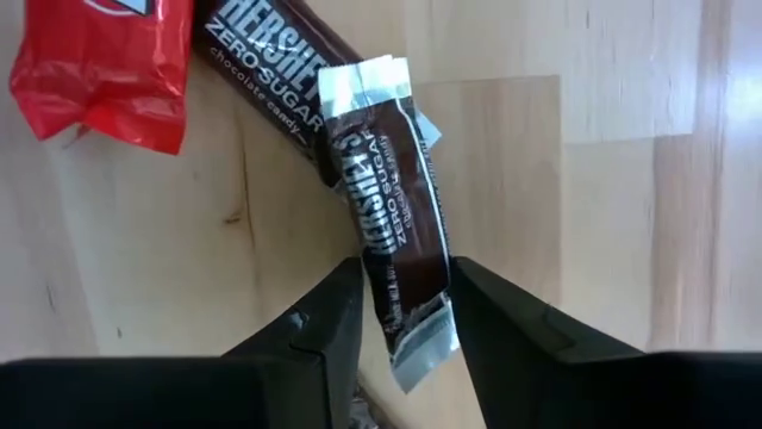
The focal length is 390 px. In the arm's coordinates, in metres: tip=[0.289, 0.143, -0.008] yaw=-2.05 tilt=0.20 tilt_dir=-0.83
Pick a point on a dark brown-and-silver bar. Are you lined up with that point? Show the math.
Dark brown-and-silver bar: pixel (383, 221)
Where the gripper would land: (416, 278)
Error right in the picture ≈ -0.010 m
Error up in the picture ≈ 0.020 m
Picture right, in the arm's axes = (cos(yaw), sin(yaw)) = (cos(-2.05), sin(-2.05)) = (-0.461, -0.887)
Picture up, in the arm's axes = (-sin(yaw), cos(yaw)) = (0.887, -0.461)
Move = error right × picture right + error up × picture up = -0.010 × (-0.461, -0.887) + 0.020 × (0.887, -0.461) = (0.022, 0.000) m
Goal = tip + move = (0.289, 0.143) + (0.022, 0.000) = (0.311, 0.143) m
Length of the move = √(0.022² + 0.000²) = 0.022 m
Lined up (within 0.02 m)? 0.022 ≥ 0.02, so no
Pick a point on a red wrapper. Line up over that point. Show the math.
Red wrapper: pixel (107, 60)
Where the gripper would land: (416, 278)
Error right in the picture ≈ -0.065 m
Error up in the picture ≈ 0.053 m
Picture right, in the arm's axes = (cos(yaw), sin(yaw)) = (cos(-2.05), sin(-2.05)) = (-0.461, -0.887)
Picture up, in the arm's axes = (-sin(yaw), cos(yaw)) = (0.887, -0.461)
Move = error right × picture right + error up × picture up = -0.065 × (-0.461, -0.887) + 0.053 × (0.887, -0.461) = (0.077, 0.033) m
Goal = tip + move = (0.289, 0.143) + (0.077, 0.033) = (0.366, 0.176) m
Length of the move = √(0.077² + 0.033²) = 0.084 m
Lined up already (within 0.02 m)? 0.084 ≥ 0.02, so no
